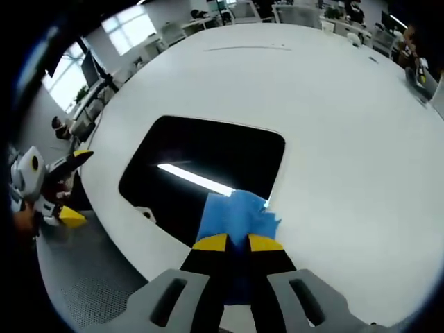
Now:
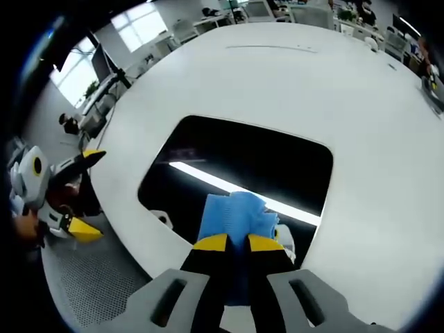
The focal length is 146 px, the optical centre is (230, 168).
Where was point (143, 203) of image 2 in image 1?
[126, 198]
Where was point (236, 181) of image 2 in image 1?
[201, 172]
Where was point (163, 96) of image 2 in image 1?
[146, 99]
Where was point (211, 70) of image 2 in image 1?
[191, 73]
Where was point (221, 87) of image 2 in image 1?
[197, 89]
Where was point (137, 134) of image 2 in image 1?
[122, 136]
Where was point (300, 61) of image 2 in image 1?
[276, 59]
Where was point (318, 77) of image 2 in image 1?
[290, 73]
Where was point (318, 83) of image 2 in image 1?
[290, 79]
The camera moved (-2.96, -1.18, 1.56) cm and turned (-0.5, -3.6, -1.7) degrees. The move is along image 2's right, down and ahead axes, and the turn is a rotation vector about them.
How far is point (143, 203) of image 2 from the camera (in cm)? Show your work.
In image 1: (126, 198)
Lens distortion: too large to triangulate
Estimated depth ~ 17.8 cm
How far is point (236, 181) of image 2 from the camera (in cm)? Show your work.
In image 1: (201, 172)
Lens distortion: small
Without the rotation = (201, 172) rotated by (0.5, 3.6, 1.7) degrees = (210, 170)
Parallax in x = 210 - 236 = -26 px
Pixels from centre = 210 - 230 = -20 px
Depth = (focal length * move right - pixels from centre * move ahead) / parallax = (146 * (-2.96) - (-20) * 1.56) / (-26) = (-432.16 - (-31.2)) / (-26) = -400.96 / (-26) = 15.4 cm
